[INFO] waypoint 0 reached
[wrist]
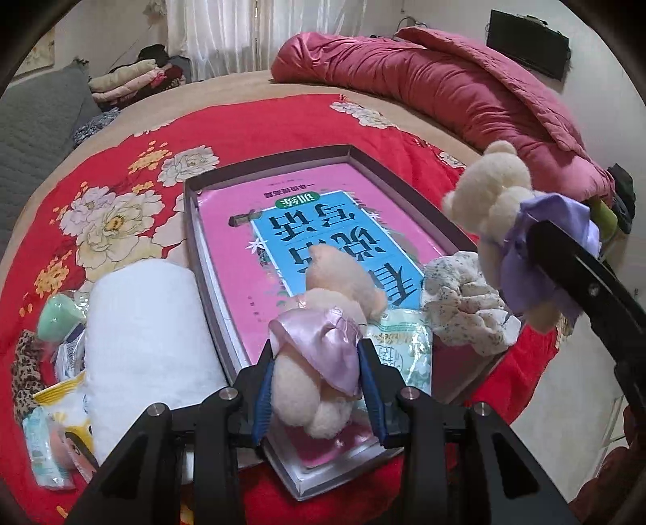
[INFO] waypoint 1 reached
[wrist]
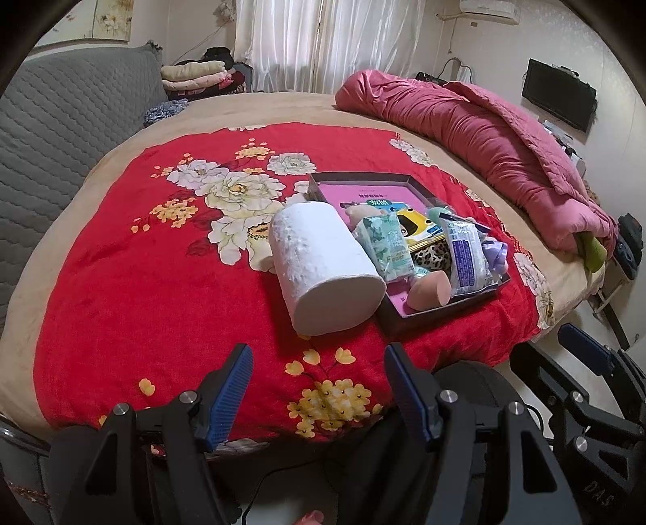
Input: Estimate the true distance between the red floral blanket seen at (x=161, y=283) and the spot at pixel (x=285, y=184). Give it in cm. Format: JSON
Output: {"answer_cm": 28.6}
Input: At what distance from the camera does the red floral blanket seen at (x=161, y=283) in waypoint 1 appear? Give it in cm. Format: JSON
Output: {"answer_cm": 26.0}
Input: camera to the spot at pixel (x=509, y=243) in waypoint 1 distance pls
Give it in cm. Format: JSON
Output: {"answer_cm": 39.8}
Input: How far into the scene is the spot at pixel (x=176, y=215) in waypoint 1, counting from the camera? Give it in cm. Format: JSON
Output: {"answer_cm": 34.2}
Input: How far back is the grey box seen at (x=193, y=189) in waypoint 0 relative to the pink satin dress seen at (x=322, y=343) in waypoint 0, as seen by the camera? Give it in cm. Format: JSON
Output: {"answer_cm": 13.9}
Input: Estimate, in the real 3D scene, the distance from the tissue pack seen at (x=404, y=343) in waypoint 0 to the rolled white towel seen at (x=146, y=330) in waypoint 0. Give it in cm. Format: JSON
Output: {"answer_cm": 13.9}
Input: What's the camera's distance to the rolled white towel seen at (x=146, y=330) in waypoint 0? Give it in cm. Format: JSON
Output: {"answer_cm": 9.6}
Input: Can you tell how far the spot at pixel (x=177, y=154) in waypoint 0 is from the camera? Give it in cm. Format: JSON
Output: {"answer_cm": 34.8}
